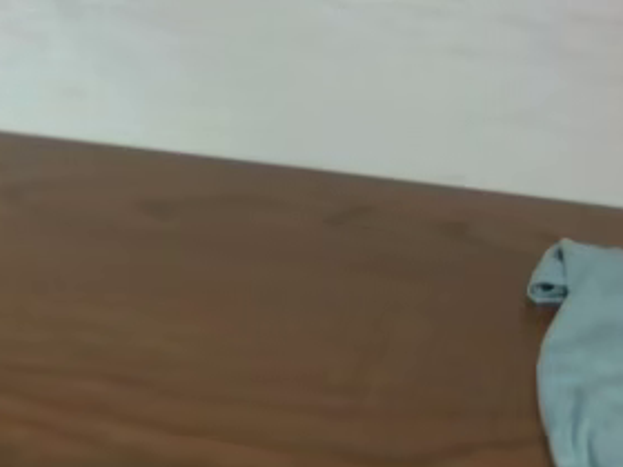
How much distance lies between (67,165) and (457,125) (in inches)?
12.34

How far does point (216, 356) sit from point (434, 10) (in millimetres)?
317

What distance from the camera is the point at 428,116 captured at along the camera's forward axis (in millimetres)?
587

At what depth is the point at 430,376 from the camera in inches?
15.41

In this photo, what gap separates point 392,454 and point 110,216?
0.902 ft

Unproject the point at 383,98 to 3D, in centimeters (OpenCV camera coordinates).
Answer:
(5.8, -10.7, 58.1)

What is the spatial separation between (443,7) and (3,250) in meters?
0.355

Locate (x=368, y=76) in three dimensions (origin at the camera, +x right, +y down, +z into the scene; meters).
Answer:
(0.045, -0.123, 0.573)

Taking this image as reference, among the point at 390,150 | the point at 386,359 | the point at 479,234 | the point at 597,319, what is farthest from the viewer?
the point at 390,150

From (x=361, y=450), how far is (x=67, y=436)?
0.135 meters

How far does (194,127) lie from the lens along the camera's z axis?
0.601 m

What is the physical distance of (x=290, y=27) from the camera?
1.827 feet

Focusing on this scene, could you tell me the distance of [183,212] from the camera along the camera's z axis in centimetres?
52.5

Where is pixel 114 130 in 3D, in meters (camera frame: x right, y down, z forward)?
(-0.164, -0.086, 0.606)

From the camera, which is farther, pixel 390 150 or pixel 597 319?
pixel 390 150

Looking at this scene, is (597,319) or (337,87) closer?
(597,319)

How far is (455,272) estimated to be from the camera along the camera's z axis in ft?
1.620

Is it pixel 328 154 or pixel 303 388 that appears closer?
pixel 303 388

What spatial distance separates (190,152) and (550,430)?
0.375m

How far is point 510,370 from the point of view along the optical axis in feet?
1.324

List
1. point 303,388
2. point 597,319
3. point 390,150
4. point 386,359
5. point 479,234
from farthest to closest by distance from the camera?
point 390,150 → point 479,234 → point 597,319 → point 386,359 → point 303,388

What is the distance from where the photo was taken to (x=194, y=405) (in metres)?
0.351

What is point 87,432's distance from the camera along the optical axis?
0.327 meters
